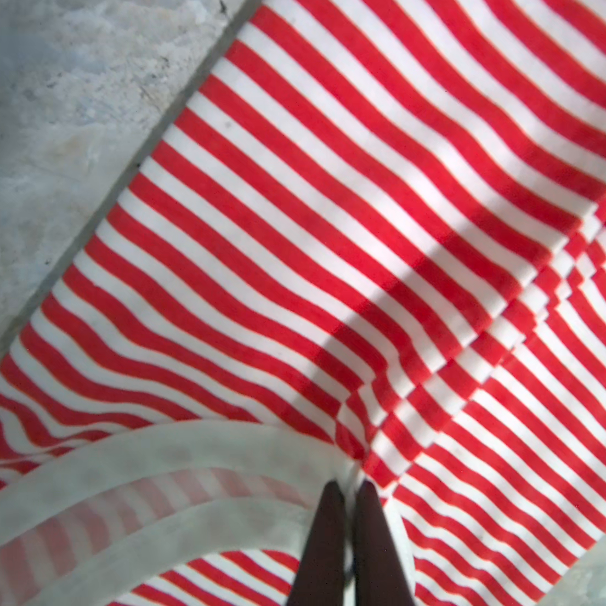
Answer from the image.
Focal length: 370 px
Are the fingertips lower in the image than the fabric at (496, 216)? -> Yes.
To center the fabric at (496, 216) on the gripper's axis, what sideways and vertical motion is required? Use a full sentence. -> The gripper should go 0.041 meters to the right and 0.057 meters up.
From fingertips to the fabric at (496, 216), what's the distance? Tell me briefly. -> Distance from the fingertips to the fabric at (496, 216): 0.079 meters.
